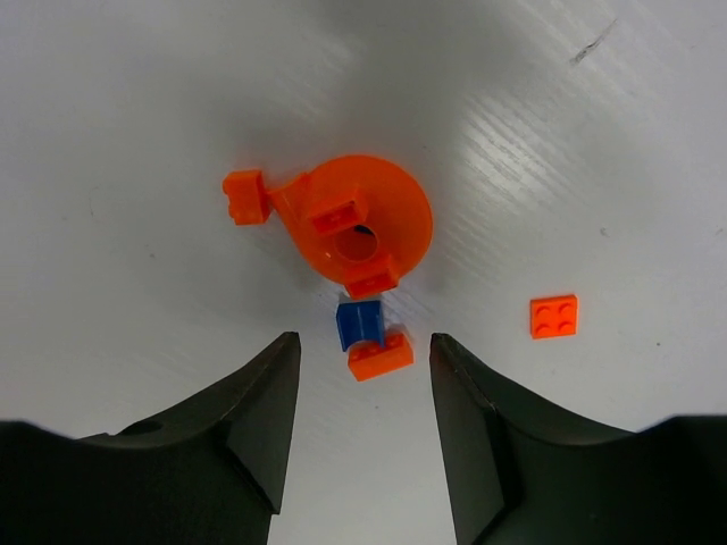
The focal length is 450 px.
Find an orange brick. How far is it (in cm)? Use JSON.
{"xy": [381, 355], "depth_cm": 16.9}
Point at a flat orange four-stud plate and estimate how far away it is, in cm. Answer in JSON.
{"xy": [553, 317], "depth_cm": 16.3}
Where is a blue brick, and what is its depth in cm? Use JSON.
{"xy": [360, 324], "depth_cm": 16.6}
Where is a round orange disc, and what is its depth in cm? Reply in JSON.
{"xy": [400, 199], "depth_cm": 13.7}
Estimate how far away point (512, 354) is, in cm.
17.5
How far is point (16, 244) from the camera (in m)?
0.16
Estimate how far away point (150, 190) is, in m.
0.15
